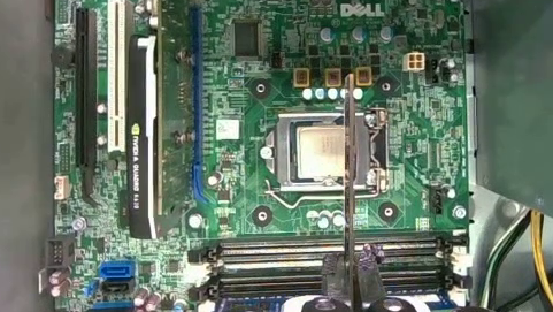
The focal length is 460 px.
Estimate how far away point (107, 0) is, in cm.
26.7
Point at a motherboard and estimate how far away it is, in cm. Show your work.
Position in the image: (204, 62)
Opposite edges: (55, 127), (464, 142)
Size in the image = sqrt((464 - 55)^2 + (142 - 127)^2) = 409 px
Physical size ≈ 24.3 cm
Depth = focal length * physical size / size in the image = 460 * 24.3 / 409 = 27.3 cm
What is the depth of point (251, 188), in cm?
27.0
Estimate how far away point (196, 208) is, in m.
0.267
